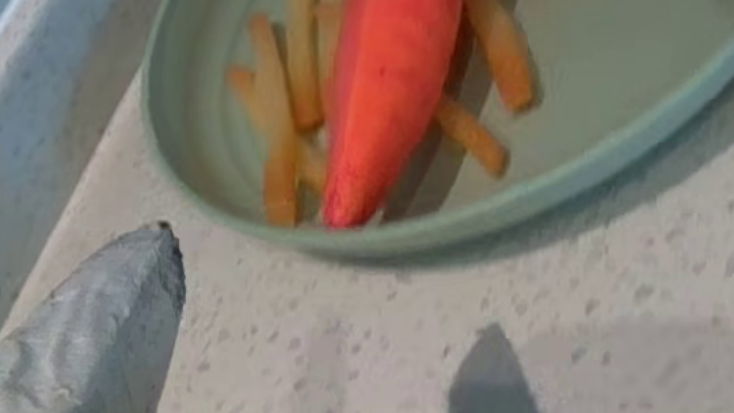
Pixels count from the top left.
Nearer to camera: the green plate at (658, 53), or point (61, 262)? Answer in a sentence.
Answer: The green plate at (658, 53) is in front.
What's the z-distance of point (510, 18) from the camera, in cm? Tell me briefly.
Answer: 24.2 cm, roughly.
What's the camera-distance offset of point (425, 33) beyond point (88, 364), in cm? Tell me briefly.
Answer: About 11.3 cm further away.
